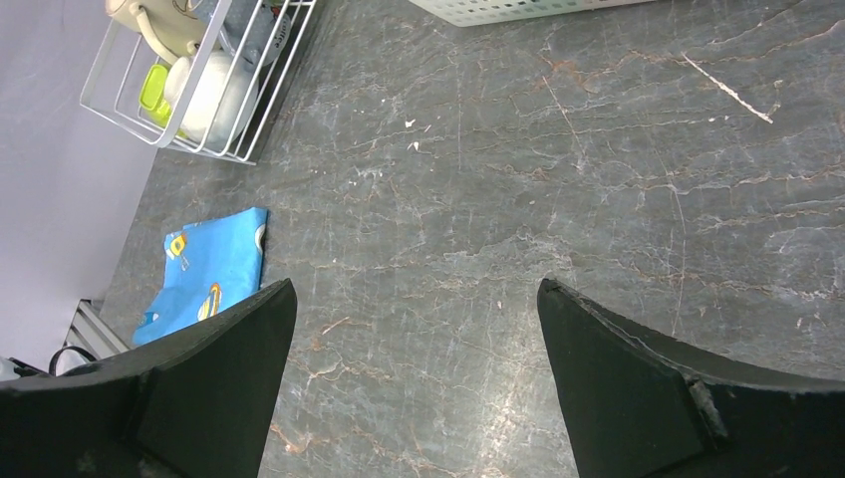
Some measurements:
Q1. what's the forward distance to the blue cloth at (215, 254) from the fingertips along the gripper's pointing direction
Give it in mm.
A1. Close to 213 millimeters.

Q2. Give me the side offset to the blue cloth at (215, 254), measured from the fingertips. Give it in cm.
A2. 23.0 centimeters left.

